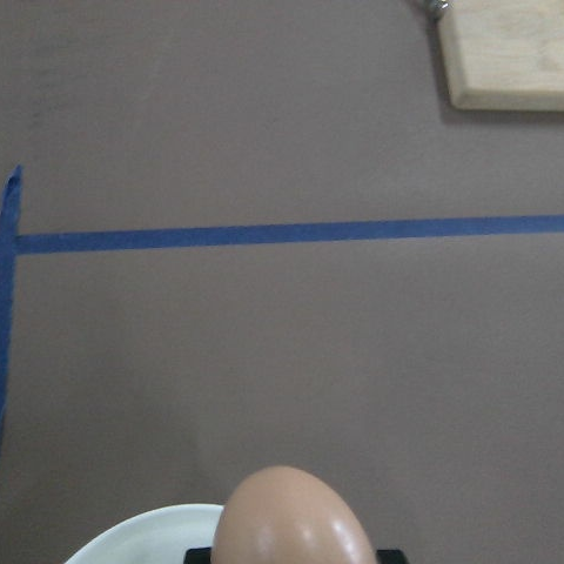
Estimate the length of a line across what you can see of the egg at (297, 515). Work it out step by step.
True span ≈ 4.1 cm
Endpoints: (221, 515), (354, 515)
Apparent span = 354 − 221 = 133 px
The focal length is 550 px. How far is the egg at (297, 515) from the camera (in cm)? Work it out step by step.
Depth = focal length × true span ÷ apparent span = 550 × 4.1 ÷ 133 = 17.0 cm
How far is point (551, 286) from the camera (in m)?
0.286
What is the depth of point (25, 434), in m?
0.240
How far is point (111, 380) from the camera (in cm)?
25.0
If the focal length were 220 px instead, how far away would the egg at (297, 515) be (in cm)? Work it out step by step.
Depth = focal length × true span ÷ apparent span = 220 × 4.1 ÷ 133 = 6.8 cm
